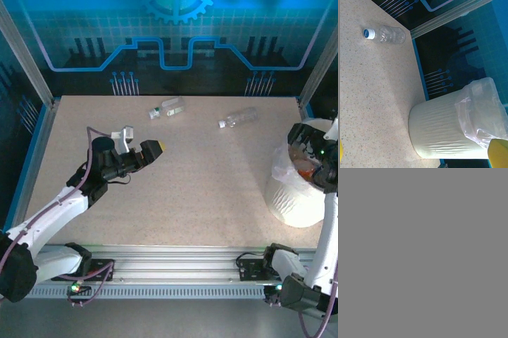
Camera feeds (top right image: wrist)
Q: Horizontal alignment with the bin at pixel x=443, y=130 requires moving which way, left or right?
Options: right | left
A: right
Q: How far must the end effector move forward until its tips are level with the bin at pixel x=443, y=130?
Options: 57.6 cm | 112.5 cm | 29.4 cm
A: 29.4 cm
